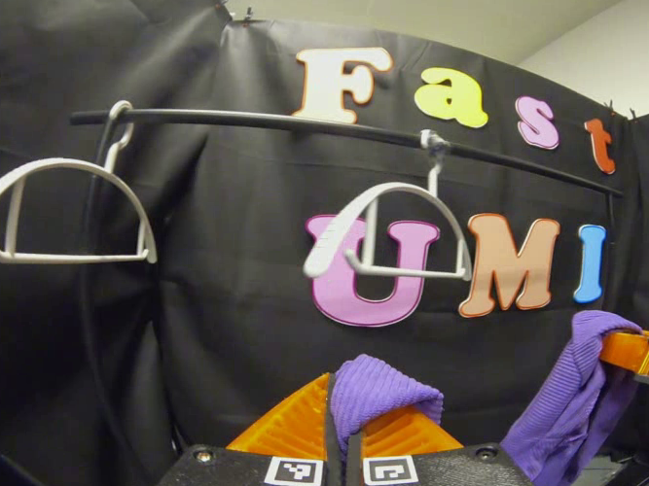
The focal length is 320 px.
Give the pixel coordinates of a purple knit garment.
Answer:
(565, 410)

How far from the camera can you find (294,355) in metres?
0.639

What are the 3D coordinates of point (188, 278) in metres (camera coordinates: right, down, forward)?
(-0.291, 0.088, 0.617)

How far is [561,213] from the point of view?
693mm

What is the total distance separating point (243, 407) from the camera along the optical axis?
613mm

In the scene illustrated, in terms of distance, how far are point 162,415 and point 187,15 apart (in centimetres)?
105.9

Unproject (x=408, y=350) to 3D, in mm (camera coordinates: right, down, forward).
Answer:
(190, 285, 663)

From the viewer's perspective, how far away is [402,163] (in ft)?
2.264

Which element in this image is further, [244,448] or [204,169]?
[204,169]

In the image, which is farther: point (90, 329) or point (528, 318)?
point (528, 318)

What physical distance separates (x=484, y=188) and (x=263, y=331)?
2.116 feet

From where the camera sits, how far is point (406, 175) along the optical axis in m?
0.688

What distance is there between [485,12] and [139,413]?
2.582 meters

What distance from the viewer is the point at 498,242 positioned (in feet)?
2.174

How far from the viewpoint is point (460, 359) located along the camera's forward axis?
2.184 ft

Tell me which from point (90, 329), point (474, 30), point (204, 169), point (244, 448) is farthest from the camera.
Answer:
point (474, 30)

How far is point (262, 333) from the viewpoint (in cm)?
63.3

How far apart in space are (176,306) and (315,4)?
2115mm

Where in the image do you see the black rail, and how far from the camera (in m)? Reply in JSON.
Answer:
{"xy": [343, 130], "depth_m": 0.300}
